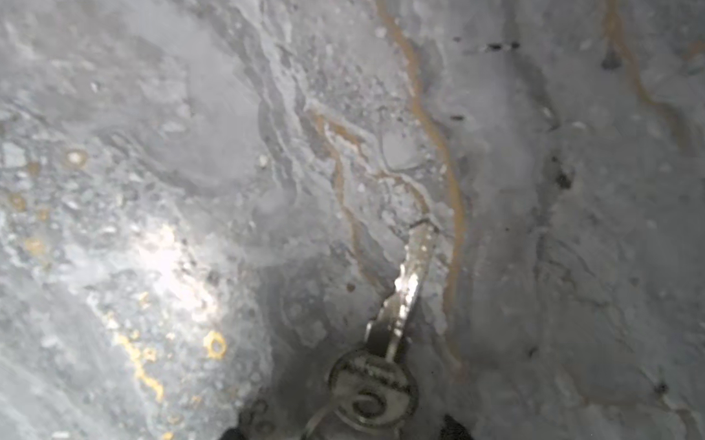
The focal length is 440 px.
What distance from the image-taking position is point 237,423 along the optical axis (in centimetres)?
9.7

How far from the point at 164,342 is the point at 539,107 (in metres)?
0.090

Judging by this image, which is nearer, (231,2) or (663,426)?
(231,2)

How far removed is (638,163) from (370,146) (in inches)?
2.18

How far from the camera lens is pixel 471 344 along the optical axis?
96 millimetres

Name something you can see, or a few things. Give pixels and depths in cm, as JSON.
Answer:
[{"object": "tabletop", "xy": [15, 95], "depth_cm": 8.2}]

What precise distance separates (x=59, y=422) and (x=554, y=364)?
110mm

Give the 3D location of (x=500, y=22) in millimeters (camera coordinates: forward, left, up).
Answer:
(84, -29, 36)

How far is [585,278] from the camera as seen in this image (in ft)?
0.310

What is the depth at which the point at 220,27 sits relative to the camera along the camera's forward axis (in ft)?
0.268

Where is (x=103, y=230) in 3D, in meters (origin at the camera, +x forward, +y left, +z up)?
(0.088, 0.051, -0.002)

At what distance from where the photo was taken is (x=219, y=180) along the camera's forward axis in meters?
0.087

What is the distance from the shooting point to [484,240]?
3.62 inches

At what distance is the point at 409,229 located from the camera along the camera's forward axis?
0.298ft

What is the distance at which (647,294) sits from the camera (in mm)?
96
